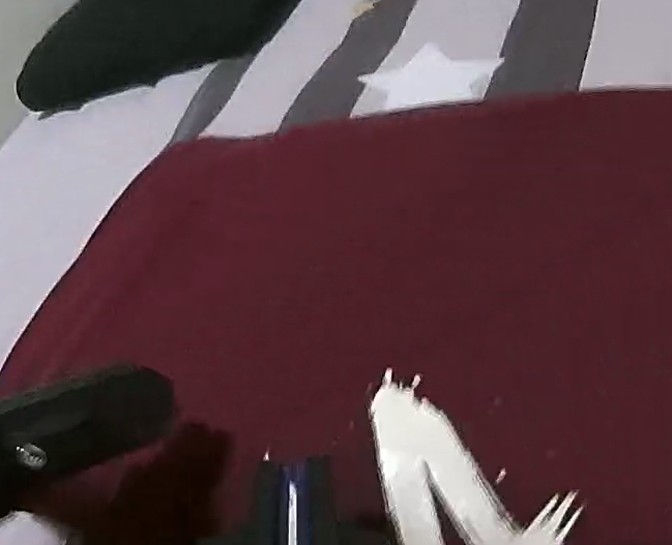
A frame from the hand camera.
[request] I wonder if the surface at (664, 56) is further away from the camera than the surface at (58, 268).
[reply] No
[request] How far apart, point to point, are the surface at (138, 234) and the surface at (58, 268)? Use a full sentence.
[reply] The estimated distance from the surface at (58, 268) to the surface at (138, 234) is 10.0 cm.
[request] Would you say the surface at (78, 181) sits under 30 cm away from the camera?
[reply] No
